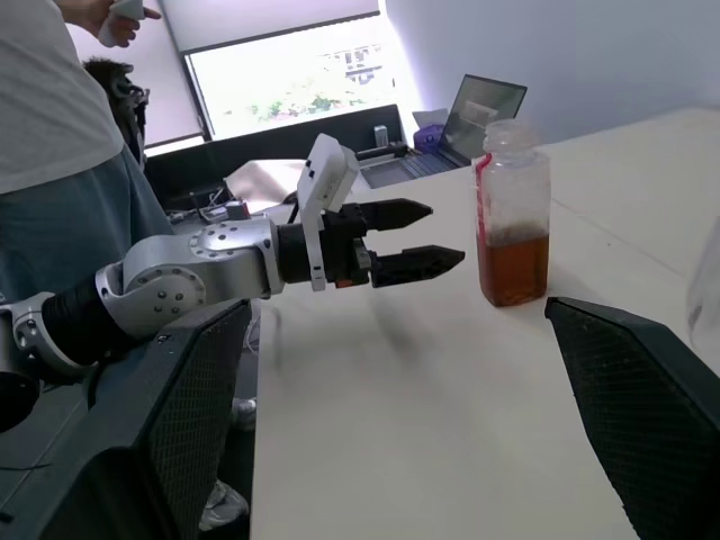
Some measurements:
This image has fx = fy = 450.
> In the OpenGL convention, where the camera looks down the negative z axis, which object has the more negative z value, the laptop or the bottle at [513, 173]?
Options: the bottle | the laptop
the laptop
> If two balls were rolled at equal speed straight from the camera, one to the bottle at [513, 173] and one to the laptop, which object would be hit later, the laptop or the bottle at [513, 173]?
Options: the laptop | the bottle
the laptop
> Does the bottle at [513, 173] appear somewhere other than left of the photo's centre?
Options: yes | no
yes
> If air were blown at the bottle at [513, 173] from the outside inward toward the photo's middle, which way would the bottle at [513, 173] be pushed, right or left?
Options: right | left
left
